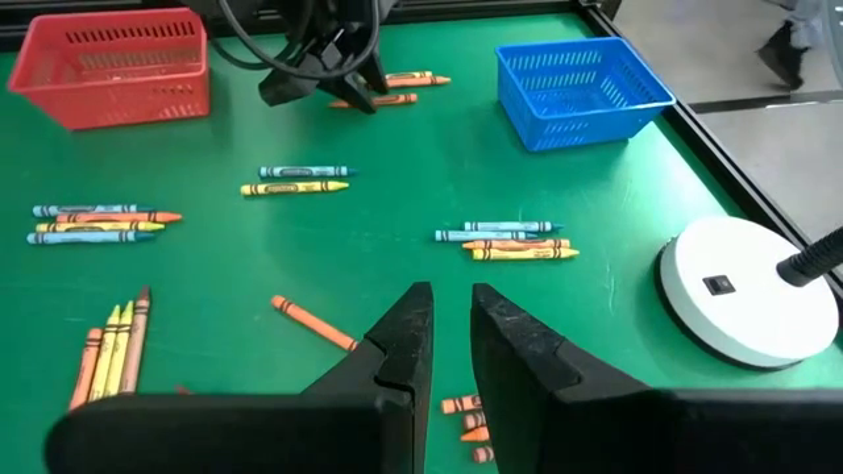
Relative to the blue crayon at pixel (119, 236), which way, left or right in the camera view, is the gripper's sideways misalignment?
A: right
B: left
A

Which side of centre would the orange crayon at pixel (282, 303) appear on in a copy of this photo wrongly mirrored left-to-right twice, right or left?
A: right
B: left
B

Which direction, right or left, in the image should the orange crayon at pixel (282, 303) be carried to place it onto the blue crayon at pixel (119, 236)?
A: left
B: right
A

